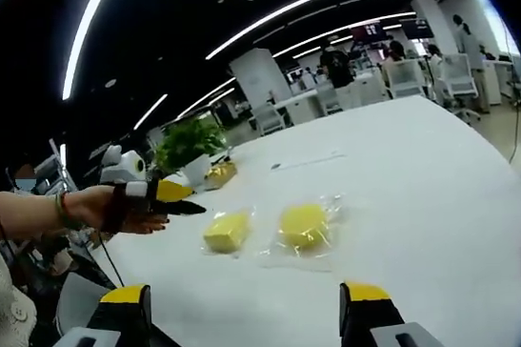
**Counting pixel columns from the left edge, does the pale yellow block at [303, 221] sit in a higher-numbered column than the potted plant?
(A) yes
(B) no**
A

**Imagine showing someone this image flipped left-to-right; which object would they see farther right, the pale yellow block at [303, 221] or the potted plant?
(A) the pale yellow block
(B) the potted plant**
B

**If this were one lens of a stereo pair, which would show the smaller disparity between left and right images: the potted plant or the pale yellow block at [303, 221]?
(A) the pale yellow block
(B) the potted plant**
B

